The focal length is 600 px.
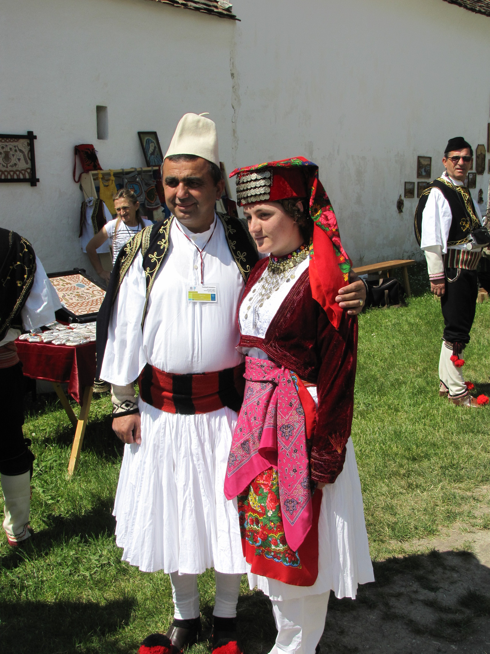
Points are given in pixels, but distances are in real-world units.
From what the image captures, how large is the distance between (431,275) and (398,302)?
443 centimetres

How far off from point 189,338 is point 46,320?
3.79 ft

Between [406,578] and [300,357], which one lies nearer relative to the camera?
[300,357]

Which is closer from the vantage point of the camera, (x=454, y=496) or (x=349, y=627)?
(x=349, y=627)

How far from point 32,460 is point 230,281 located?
1.85 m

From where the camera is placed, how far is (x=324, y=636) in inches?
102

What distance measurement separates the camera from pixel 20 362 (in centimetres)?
337

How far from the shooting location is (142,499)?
2.33 metres

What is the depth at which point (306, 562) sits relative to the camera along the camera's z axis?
2.01m

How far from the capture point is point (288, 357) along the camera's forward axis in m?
2.07

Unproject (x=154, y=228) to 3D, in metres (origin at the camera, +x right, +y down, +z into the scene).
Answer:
(-0.37, -0.40, 2.44)

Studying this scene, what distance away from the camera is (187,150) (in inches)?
88.7

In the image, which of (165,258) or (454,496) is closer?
(165,258)

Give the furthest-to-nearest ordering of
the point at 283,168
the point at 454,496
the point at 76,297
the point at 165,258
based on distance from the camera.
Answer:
the point at 76,297, the point at 454,496, the point at 165,258, the point at 283,168

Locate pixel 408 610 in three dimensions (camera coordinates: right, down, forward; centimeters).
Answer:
(74, 129, 274)

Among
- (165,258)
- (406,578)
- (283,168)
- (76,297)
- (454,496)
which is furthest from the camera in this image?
(76,297)

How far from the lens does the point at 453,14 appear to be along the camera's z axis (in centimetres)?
1312

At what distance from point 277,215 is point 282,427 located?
0.72 metres

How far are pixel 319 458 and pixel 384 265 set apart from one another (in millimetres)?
8812

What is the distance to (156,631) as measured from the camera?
267 cm

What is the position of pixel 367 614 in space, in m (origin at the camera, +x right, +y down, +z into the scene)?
(0.55, 1.30, 2.72)

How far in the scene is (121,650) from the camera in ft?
8.50

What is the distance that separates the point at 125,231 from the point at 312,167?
451 centimetres
